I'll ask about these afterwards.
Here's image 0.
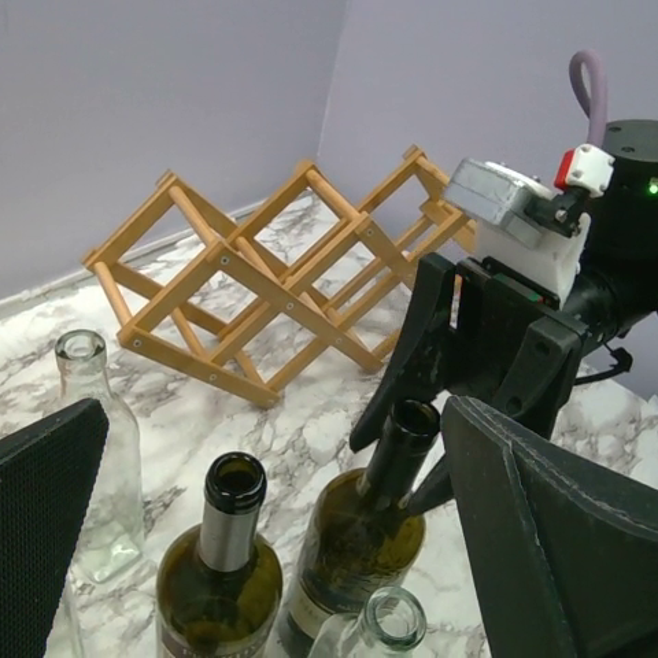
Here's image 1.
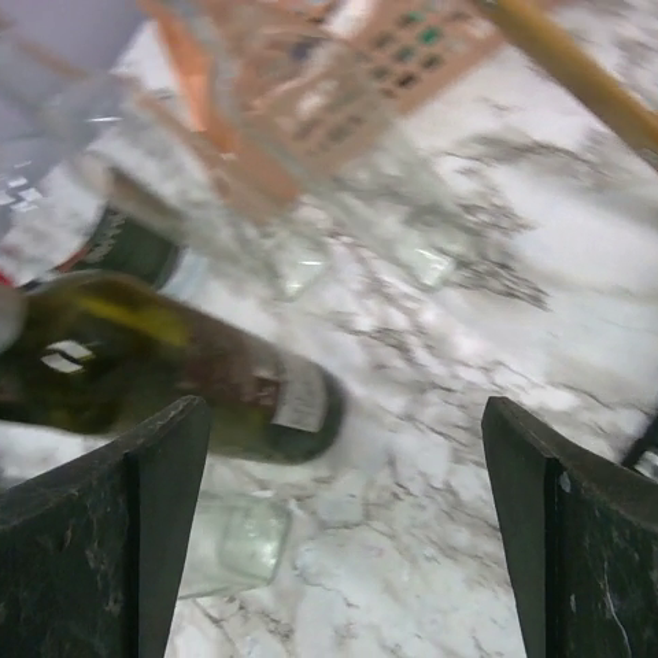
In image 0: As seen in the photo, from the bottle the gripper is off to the right.
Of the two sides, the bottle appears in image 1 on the left.
